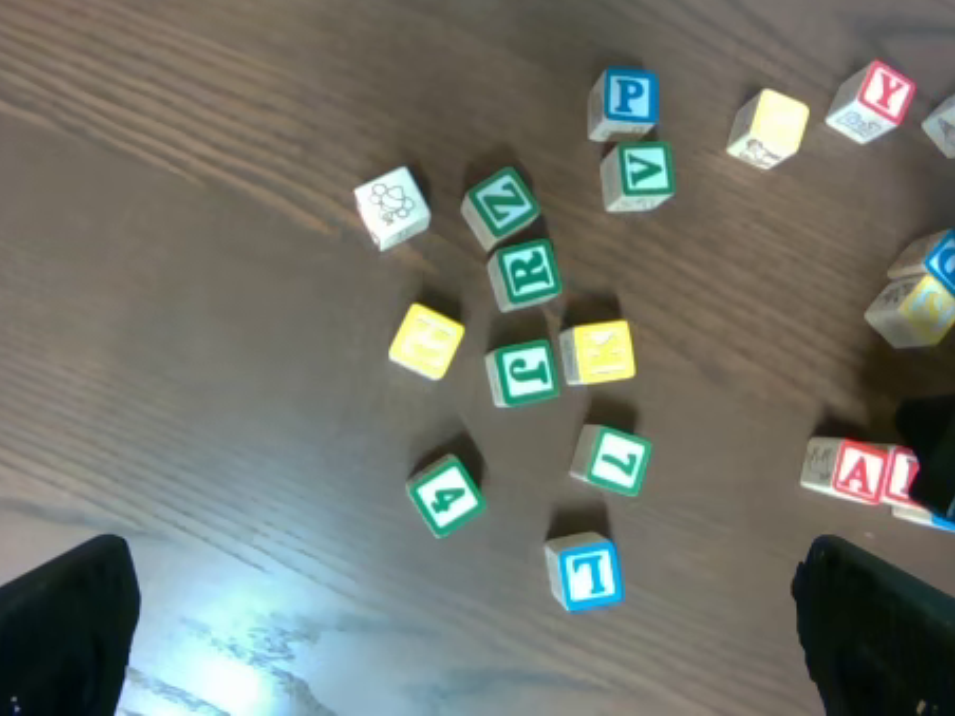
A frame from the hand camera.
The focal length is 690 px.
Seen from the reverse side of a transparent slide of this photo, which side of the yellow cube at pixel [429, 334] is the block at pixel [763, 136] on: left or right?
Left
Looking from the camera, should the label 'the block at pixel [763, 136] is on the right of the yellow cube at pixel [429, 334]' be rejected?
No
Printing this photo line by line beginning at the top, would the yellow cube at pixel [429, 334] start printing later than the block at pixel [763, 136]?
Yes
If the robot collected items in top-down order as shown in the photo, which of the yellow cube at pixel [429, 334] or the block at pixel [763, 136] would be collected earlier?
The block
